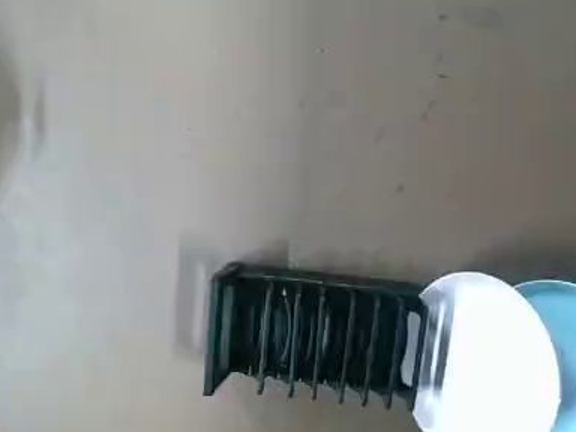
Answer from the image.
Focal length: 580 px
(1) Report the point-to-point distance between the drying rack at pixel (315, 335) and the spot at (510, 296). I need it in mm. Format: JSON
Solution: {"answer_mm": 198}
(2) Report the point-to-point distance between the spot at (225, 416) and the spot at (504, 314). I need it in mm. Format: JSON
Solution: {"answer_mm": 325}
(3) Report the point-to-point distance between the spot at (416, 159) and the spot at (279, 233). I need it in mm. Format: JSON
Solution: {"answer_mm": 160}
(4) Report the point-to-point distance between the spot at (116, 89) and the spot at (516, 405). I need it in mm. Format: JSON
Solution: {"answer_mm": 498}
(5) For this image, determine the depth of the drying rack at pixel (315, 335). I need it in mm. Format: JSON
Solution: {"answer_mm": 587}
(6) Estimate depth: the spot at (516, 405). I need it in mm. Format: JSON
Solution: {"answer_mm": 493}
